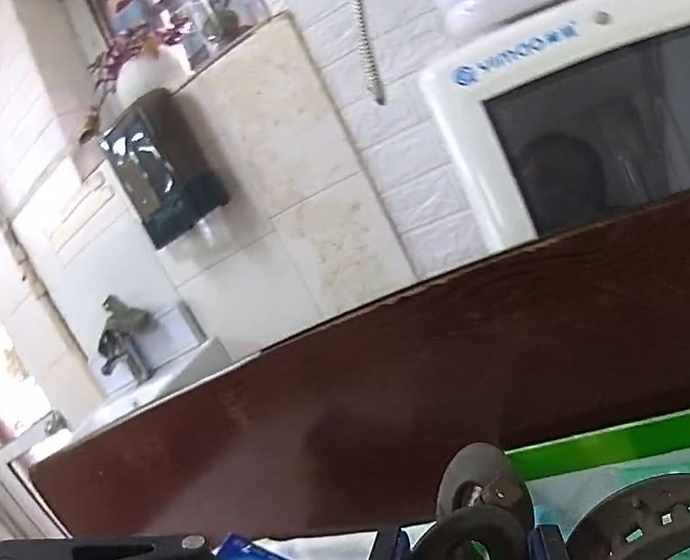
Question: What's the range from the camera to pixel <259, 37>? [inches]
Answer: Looks like 32.0 inches.

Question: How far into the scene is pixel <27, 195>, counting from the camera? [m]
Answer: Maybe 1.144 meters.

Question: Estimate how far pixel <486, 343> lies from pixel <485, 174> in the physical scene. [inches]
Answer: That's roughly 3.6 inches.

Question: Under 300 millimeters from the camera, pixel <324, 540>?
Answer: No.

